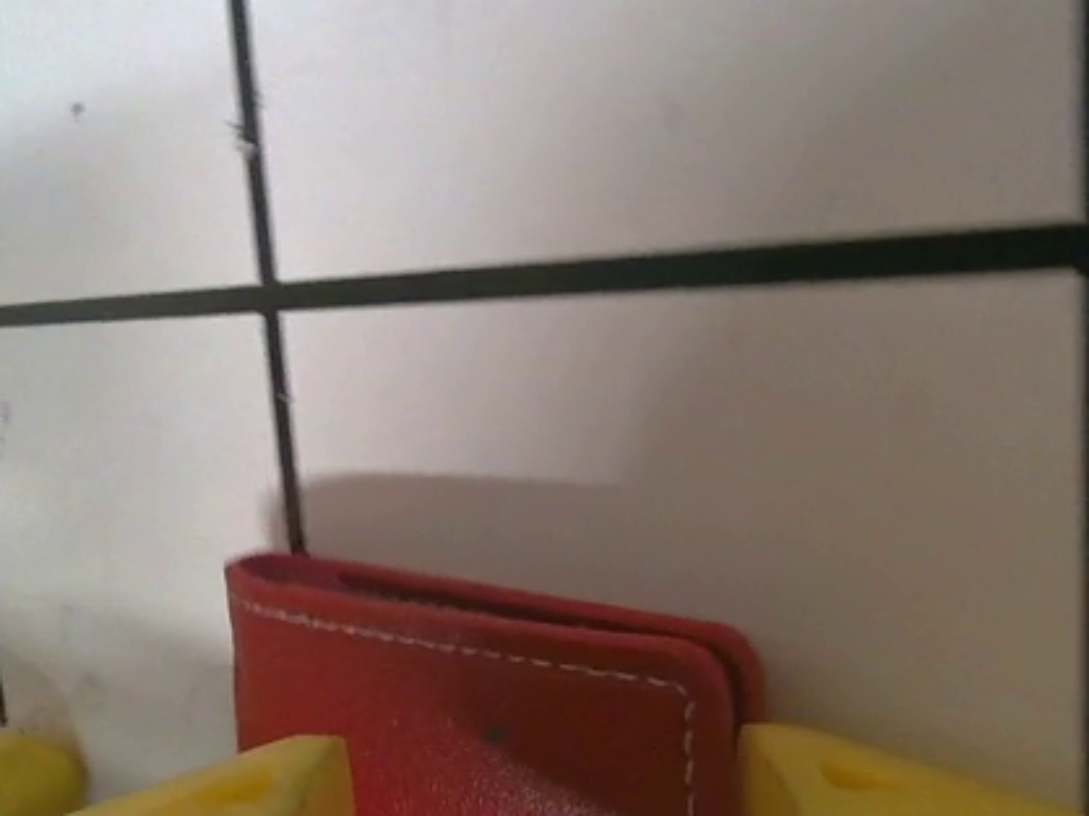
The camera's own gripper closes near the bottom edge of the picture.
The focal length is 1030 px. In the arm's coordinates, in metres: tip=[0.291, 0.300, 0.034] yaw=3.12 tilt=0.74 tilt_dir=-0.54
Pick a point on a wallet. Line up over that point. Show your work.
Wallet: at (545, 744)
Where the gripper would land: (584, 756)
Gap right in the image ~ -0.005 m
Gap up in the image ~ 0.000 m
Image right, in the arm's axes = (cos(yaw), sin(yaw)) = (cos(3.12), sin(3.12)) = (-1.000, 0.022)
Image up, in the arm's axes = (-sin(yaw), cos(yaw)) = (-0.022, -1.000)
Move = gap right * image right + gap up * image up = -0.005 * (-1.000, 0.022) + 0.000 * (-0.022, -1.000) = (0.005, 0.000) m
New position = tip + move = (0.291, 0.300) + (0.005, 0.000) = (0.296, 0.300) m
Length of the move = sqrt(0.005**2 + 0.000**2) = 0.005 m
Lined up to begin with (within 0.02 m)? 0.005 < 0.02, so yes
